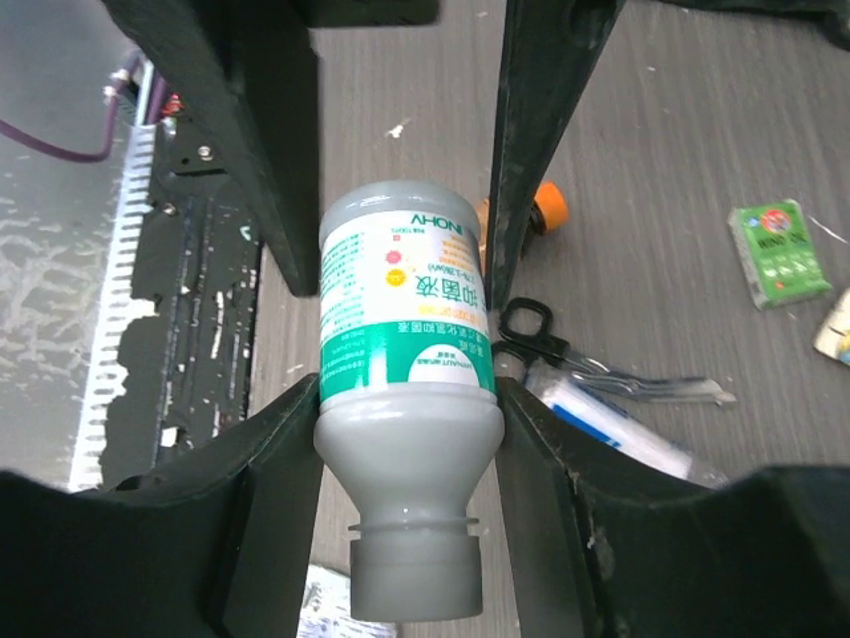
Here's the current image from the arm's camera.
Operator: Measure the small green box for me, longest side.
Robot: 5.9 centimeters.
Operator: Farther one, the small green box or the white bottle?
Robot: The small green box.
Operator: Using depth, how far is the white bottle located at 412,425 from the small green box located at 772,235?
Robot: 29.7 centimeters.
